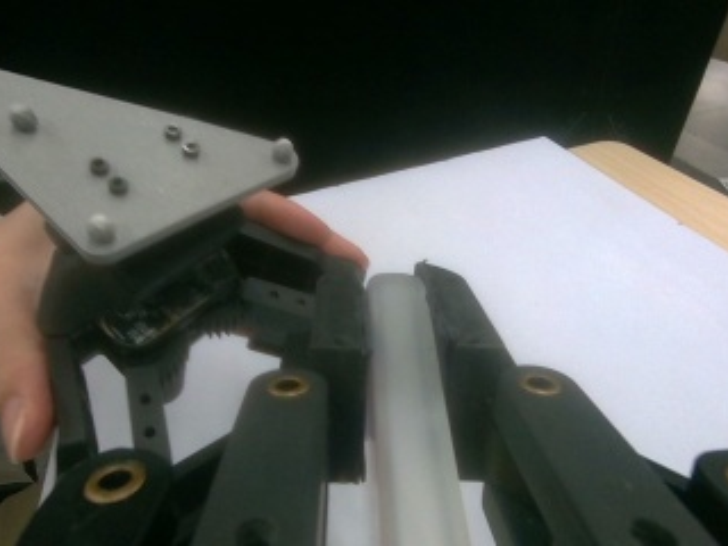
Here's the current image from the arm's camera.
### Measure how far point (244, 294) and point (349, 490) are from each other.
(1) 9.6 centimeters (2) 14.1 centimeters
2

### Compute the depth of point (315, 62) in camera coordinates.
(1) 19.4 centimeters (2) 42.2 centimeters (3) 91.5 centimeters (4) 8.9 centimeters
3

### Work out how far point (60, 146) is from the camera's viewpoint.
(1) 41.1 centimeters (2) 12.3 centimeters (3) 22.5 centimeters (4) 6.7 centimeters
2

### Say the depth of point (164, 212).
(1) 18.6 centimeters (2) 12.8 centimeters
2

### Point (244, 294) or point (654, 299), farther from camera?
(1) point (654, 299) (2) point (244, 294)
1

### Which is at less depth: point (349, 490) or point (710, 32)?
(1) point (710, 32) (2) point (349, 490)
2

